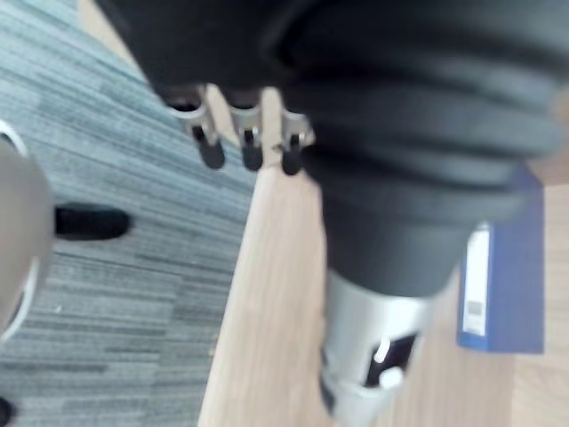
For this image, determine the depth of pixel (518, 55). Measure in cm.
5.2cm
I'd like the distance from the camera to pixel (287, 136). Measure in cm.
13.8cm
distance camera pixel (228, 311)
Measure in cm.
61.5cm
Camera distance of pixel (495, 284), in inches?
13.6in
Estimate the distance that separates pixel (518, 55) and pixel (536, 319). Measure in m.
0.537m
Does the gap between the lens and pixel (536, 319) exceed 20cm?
yes
